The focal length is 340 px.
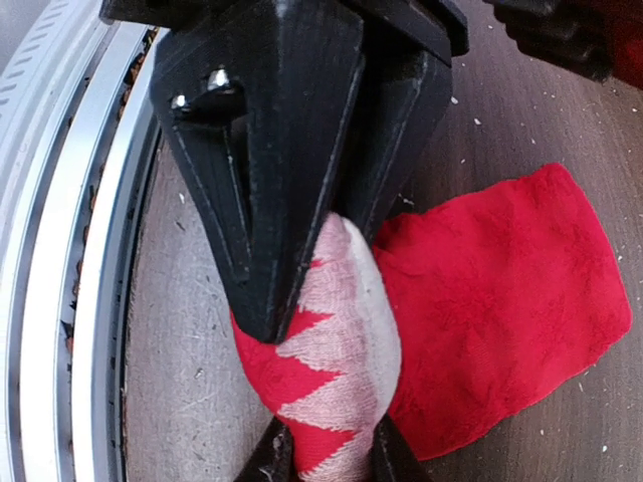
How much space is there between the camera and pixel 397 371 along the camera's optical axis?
0.079 metres

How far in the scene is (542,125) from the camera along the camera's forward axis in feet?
0.475

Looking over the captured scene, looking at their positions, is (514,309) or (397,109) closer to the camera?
(397,109)

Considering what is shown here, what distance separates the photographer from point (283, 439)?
7.2 centimetres

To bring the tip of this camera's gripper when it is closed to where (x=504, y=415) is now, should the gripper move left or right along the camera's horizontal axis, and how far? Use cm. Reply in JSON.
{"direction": "right", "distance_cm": 6.0}

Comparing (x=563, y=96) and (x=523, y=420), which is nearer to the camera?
(x=523, y=420)

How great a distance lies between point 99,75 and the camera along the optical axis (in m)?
0.135

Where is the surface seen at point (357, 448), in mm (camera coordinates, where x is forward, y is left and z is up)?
(65, -7, -46)

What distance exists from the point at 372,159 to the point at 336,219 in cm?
1.7

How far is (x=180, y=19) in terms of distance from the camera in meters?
0.064

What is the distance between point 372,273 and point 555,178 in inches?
4.08

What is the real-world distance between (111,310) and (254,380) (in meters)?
0.068

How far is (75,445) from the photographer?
0.087m

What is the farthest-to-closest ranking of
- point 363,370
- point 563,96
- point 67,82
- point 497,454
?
point 563,96
point 67,82
point 497,454
point 363,370

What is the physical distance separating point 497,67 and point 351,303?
16.1cm

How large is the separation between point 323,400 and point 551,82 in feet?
0.669

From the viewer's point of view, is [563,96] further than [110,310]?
Yes

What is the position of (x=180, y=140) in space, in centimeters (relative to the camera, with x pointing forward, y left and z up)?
(7.6, 3.6, 2.4)

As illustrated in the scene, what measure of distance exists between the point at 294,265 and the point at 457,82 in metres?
0.133

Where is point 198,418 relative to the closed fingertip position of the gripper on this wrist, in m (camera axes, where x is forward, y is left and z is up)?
(0.005, 0.044, -0.005)

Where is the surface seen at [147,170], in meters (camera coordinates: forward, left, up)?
(0.123, 0.072, 0.028)

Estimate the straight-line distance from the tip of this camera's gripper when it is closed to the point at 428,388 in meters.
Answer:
0.032

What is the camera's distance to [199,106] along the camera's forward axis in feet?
0.228

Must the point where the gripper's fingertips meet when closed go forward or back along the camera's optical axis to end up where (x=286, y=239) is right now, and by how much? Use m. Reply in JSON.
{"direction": "back", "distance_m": 0.025}

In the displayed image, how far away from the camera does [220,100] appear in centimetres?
6.5

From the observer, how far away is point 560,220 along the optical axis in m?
0.118

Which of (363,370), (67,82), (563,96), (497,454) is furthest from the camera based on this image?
(563,96)
